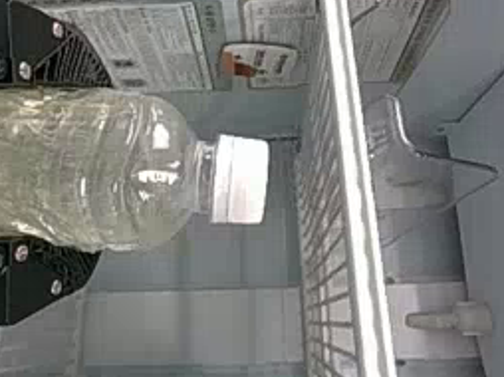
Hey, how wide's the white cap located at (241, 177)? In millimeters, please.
Approximately 18 mm.
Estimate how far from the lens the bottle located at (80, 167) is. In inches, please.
5.1 in or so.
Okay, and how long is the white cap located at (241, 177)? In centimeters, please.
close to 3.0 cm
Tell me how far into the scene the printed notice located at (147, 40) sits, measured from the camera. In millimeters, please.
Somewhere near 374 mm.
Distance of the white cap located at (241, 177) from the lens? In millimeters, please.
148 mm.
